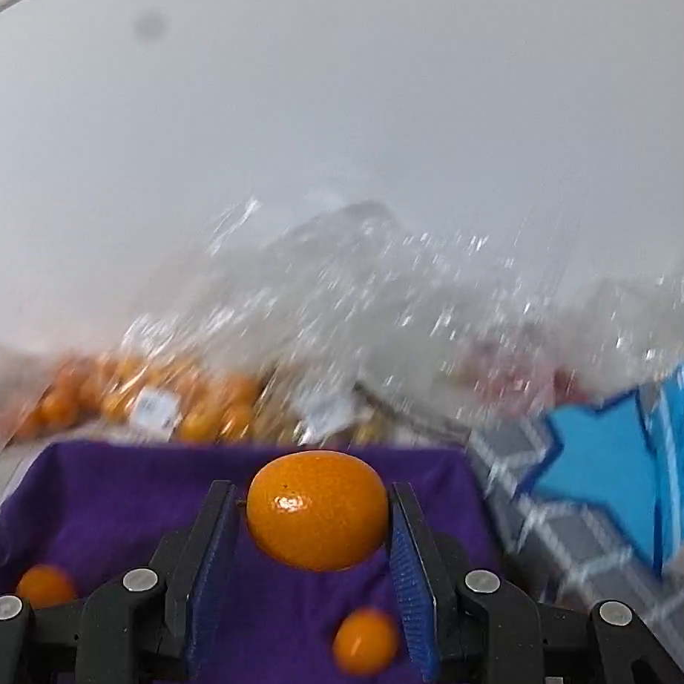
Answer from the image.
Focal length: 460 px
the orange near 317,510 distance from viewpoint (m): 0.102
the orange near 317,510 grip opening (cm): 3.5
